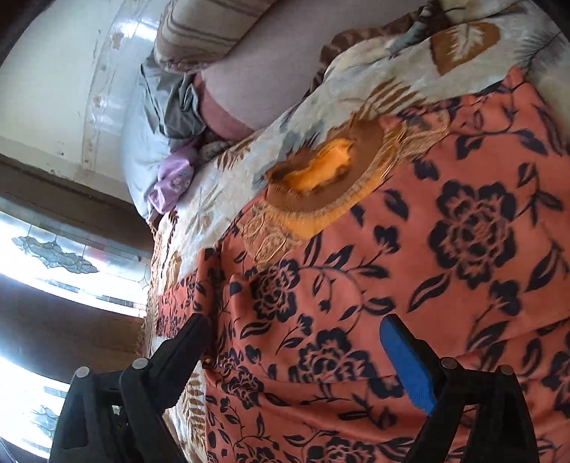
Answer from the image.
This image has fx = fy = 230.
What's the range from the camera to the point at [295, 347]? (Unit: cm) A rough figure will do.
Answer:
That's 19 cm.
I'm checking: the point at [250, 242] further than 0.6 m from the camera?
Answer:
No.
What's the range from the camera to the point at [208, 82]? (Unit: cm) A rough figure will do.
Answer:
The point at [208, 82] sits about 40 cm away.
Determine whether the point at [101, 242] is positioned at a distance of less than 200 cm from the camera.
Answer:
Yes.
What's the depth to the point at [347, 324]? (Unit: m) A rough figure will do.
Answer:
About 0.17 m.
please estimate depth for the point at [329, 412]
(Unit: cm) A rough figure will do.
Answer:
Somewhere near 14 cm.
